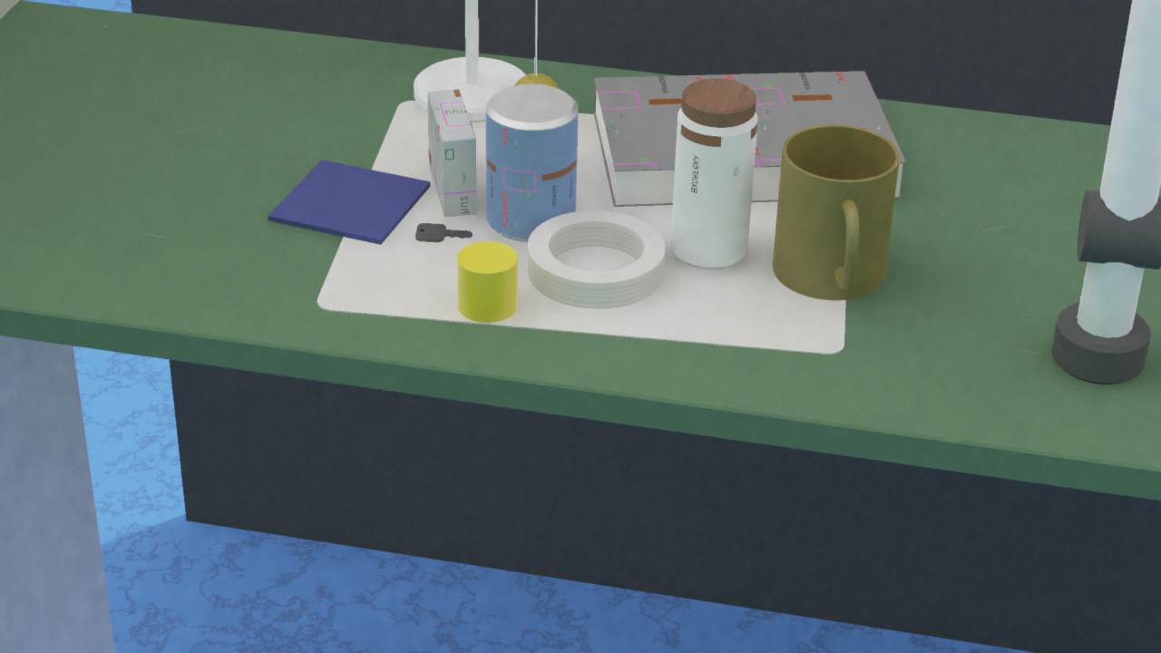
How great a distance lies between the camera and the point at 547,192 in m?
1.683

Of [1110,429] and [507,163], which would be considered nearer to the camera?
[1110,429]

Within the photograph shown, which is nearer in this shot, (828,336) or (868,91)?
(828,336)

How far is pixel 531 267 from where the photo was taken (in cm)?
164.9

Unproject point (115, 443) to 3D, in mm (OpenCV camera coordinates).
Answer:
(-655, 166, 2959)

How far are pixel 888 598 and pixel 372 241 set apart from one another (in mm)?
1168

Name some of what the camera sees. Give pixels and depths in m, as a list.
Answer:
- cylinder [487,281]: 1.590 m

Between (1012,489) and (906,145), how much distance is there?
776 mm

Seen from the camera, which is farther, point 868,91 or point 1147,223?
point 868,91

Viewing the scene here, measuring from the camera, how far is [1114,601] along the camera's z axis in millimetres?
2573

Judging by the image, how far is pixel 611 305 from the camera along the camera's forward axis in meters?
1.630

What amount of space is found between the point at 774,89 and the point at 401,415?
0.932m

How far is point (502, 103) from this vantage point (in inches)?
65.92

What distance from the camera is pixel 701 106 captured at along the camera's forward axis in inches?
63.16

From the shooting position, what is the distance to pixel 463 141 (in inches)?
67.08

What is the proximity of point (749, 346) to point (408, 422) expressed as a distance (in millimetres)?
1116

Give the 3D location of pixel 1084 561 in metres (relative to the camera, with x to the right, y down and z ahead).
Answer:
(0.612, 0.286, 2.550)

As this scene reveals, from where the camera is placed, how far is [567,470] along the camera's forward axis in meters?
2.638
